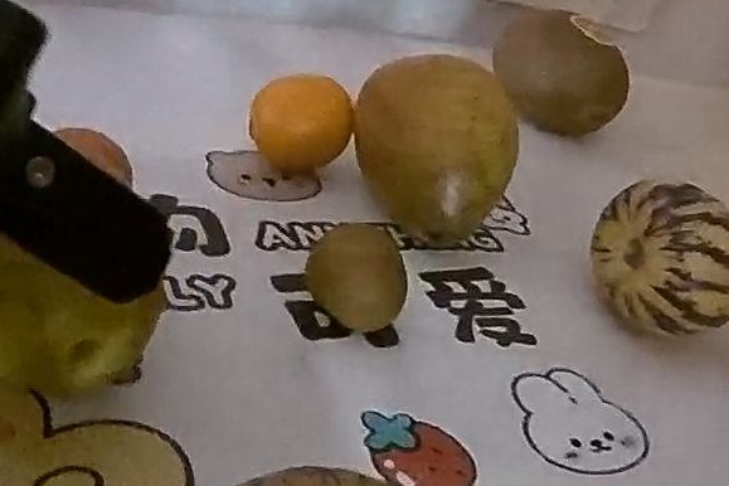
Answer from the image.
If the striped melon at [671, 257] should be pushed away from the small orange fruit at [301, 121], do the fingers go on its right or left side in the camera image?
Left.

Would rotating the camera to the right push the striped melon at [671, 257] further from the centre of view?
No.

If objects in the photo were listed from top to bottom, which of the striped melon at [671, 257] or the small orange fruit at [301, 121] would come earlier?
The small orange fruit.

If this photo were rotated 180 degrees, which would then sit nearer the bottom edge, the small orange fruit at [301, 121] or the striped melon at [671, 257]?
The small orange fruit.

